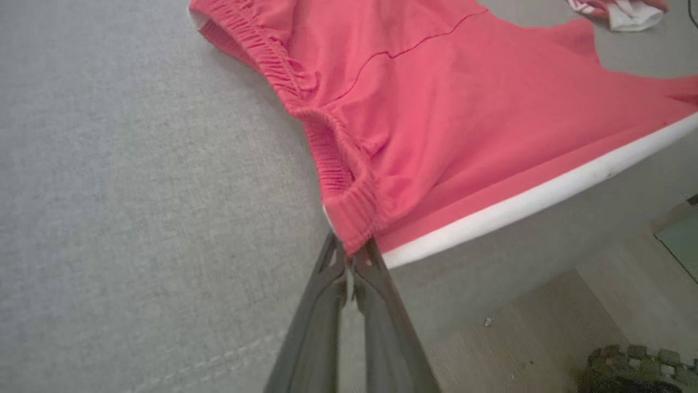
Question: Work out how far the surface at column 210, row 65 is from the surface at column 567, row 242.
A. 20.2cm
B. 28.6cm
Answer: B. 28.6cm

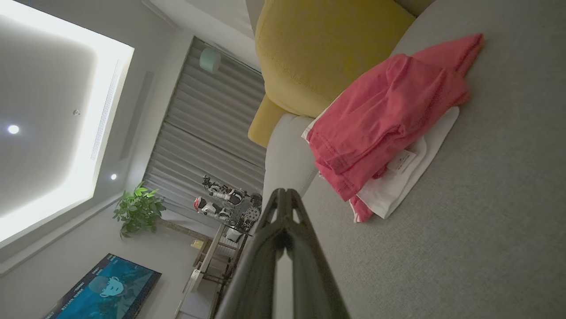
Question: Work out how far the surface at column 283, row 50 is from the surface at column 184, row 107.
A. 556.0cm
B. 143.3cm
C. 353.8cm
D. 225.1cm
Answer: C. 353.8cm

